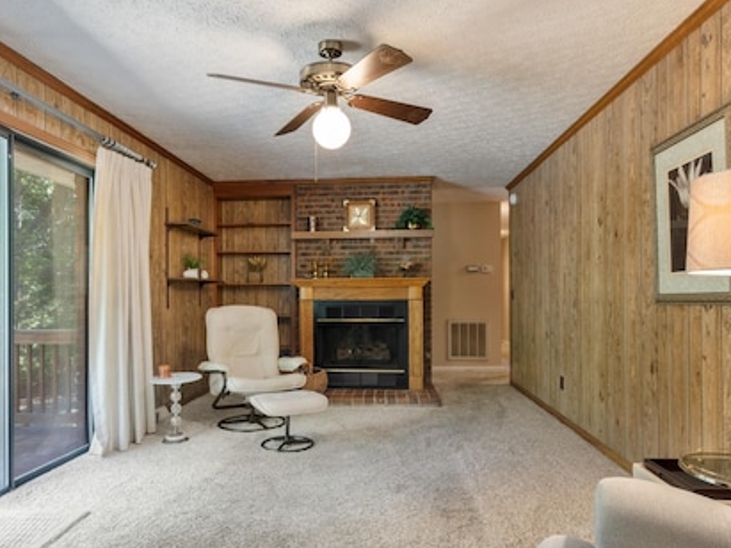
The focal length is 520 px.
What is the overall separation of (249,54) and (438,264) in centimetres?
501

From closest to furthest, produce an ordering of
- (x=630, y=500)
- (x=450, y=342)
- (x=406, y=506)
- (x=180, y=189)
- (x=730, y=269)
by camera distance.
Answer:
(x=630, y=500) → (x=730, y=269) → (x=406, y=506) → (x=180, y=189) → (x=450, y=342)

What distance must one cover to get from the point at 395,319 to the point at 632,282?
285 cm

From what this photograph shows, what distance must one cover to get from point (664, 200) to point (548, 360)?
2.37 metres

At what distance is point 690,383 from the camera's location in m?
2.56

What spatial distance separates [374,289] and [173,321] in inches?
83.2

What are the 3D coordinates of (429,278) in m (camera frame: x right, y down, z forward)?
(0.70, 0.07, 5.84)

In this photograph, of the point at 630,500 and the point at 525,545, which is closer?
the point at 630,500

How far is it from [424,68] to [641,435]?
8.07ft

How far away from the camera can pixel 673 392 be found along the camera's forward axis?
8.93 feet

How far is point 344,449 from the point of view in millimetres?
3521

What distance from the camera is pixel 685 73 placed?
2681mm

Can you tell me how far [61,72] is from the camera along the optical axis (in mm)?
3042

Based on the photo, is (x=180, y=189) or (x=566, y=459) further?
(x=180, y=189)

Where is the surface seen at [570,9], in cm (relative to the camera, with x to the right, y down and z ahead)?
(92, -119, 249)

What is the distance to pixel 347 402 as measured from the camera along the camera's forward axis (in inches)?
200

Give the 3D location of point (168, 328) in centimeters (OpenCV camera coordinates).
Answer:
(-185, 52, 477)

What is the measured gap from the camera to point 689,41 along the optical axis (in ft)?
8.73

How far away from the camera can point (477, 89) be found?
340cm

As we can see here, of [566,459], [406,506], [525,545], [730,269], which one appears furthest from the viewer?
[566,459]

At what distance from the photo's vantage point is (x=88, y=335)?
3.59 metres

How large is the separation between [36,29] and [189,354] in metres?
3.41
